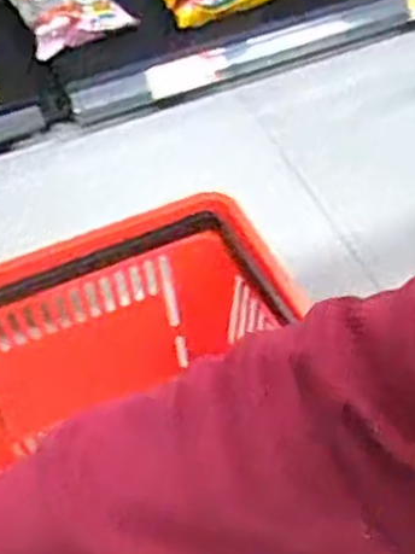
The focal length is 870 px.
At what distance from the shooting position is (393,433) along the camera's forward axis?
1.014ft

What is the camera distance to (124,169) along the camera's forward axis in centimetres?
123.3

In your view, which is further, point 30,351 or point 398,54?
point 398,54

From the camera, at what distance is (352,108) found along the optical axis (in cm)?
118.3

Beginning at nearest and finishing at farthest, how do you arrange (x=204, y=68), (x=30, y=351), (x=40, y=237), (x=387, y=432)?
(x=387, y=432) → (x=30, y=351) → (x=204, y=68) → (x=40, y=237)

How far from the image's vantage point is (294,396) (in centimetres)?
32.2

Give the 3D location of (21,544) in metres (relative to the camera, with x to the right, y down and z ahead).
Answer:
(-0.068, 0.098, 0.314)

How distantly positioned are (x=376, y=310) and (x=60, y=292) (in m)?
0.456

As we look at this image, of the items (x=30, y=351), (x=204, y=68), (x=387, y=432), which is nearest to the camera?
(x=387, y=432)

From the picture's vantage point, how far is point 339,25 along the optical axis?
118.5 centimetres

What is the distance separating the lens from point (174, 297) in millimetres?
808

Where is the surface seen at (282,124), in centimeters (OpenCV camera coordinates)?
(10.2, -20.3, 118.3)

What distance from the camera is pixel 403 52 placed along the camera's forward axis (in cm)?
121.9

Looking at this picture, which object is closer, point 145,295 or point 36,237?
point 145,295

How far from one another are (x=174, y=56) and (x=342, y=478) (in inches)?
35.43

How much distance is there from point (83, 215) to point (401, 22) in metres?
0.515

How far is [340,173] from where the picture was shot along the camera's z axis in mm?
1190

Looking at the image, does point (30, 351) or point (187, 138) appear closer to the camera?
point (30, 351)

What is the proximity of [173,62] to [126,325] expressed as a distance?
45.4 cm

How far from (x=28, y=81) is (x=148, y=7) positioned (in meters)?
0.181

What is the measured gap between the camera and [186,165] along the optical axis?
123.5 centimetres

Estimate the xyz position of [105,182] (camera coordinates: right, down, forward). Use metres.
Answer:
(-0.143, -0.131, 1.245)

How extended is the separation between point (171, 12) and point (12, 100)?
0.232m
